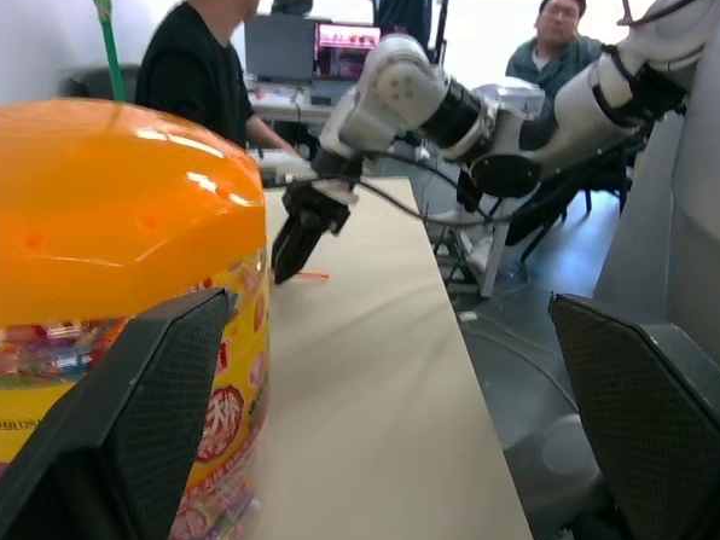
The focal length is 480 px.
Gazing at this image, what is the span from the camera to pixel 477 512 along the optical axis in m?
0.27

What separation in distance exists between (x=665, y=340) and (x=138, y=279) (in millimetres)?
128

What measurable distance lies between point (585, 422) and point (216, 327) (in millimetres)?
74

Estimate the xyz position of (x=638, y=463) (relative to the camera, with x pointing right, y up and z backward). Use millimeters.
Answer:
(43, -30, -72)

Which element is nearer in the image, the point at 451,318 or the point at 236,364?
the point at 236,364

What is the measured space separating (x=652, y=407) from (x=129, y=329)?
0.08 meters

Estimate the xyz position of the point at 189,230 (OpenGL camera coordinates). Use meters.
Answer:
(-0.052, 0.012, -0.147)

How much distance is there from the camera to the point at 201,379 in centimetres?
8.4

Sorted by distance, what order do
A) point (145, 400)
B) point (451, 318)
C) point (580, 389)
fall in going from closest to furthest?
point (145, 400) < point (580, 389) < point (451, 318)

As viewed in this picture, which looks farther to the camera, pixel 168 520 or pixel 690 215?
pixel 690 215

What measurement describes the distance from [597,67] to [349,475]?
383 millimetres

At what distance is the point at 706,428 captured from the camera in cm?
6.0

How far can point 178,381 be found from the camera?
0.244ft

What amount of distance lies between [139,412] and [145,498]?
1.2 cm

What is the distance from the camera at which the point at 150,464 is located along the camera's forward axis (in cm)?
6.5

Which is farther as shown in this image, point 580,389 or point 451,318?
point 451,318

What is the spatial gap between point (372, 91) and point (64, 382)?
355 millimetres

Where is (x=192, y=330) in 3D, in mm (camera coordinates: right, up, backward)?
(-29, -10, -82)

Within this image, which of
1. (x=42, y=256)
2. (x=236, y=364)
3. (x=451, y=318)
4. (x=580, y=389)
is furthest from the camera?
(x=451, y=318)

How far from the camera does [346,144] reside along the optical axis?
1.480 feet

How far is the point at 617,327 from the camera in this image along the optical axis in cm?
7.7

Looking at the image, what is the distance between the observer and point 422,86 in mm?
415

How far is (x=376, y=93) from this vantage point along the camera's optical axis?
0.42 m
